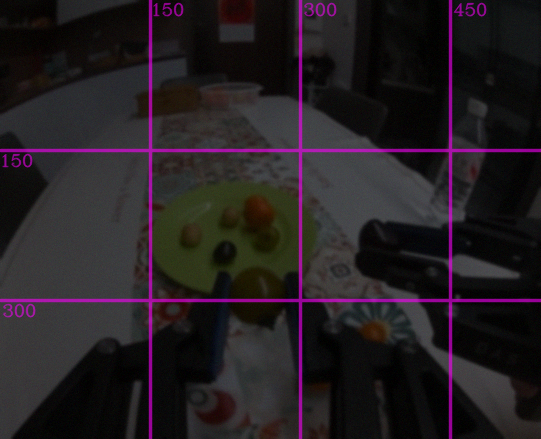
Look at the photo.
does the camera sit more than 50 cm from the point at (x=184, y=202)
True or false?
false
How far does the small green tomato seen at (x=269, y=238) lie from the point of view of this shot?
30.4 cm
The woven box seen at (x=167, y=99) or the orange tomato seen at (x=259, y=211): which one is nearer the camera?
the orange tomato
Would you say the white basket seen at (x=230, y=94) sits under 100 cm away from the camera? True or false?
true
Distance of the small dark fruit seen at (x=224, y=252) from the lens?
28.3 cm
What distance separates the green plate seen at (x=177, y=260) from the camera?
28.4 cm
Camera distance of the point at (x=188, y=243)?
30.5 cm
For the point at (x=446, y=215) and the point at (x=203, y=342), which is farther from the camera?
the point at (x=446, y=215)
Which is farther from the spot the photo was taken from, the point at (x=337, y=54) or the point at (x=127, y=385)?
the point at (x=337, y=54)
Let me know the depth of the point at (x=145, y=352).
6.8 cm
